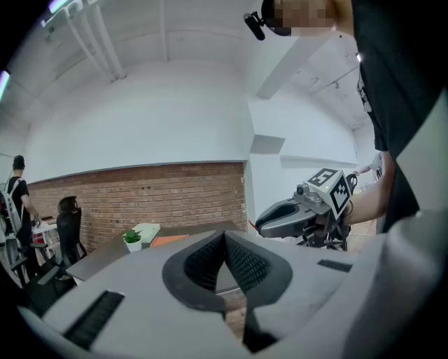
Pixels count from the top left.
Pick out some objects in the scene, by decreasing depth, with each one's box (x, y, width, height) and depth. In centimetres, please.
- white box: [132, 223, 28, 20]; 76.6 cm
- orange folder: [150, 234, 39, 13]; 59.2 cm

